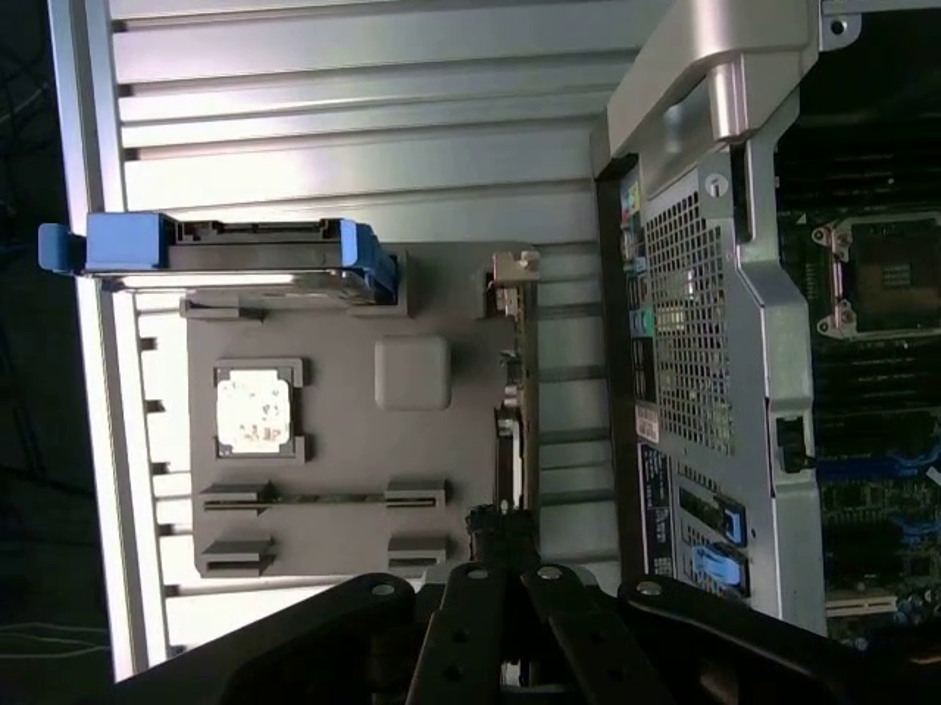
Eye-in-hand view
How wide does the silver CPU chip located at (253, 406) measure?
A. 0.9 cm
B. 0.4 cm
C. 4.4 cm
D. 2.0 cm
C.
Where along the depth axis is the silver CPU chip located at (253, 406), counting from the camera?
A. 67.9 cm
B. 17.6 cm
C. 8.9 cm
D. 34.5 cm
D.
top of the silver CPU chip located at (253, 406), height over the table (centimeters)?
1.9 cm.
